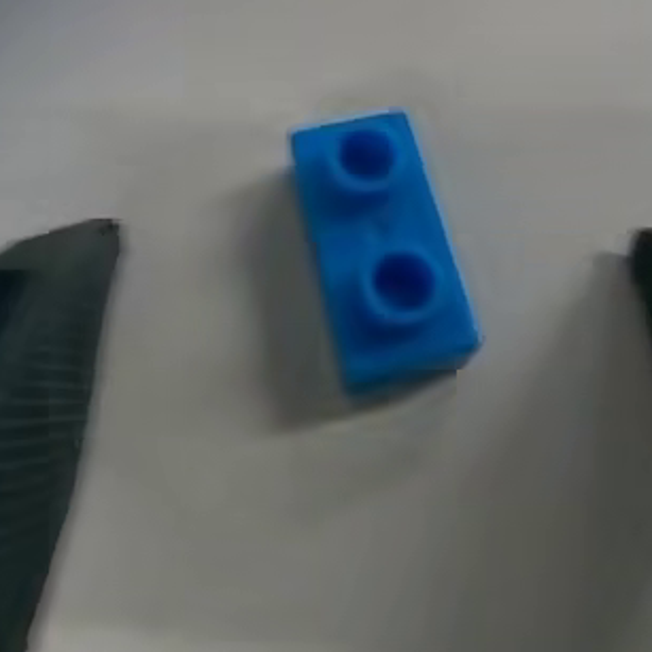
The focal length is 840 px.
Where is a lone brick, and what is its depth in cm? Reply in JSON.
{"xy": [376, 247], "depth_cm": 9.8}
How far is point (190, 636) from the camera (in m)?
0.087
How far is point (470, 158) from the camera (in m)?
0.112
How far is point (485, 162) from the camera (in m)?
0.111
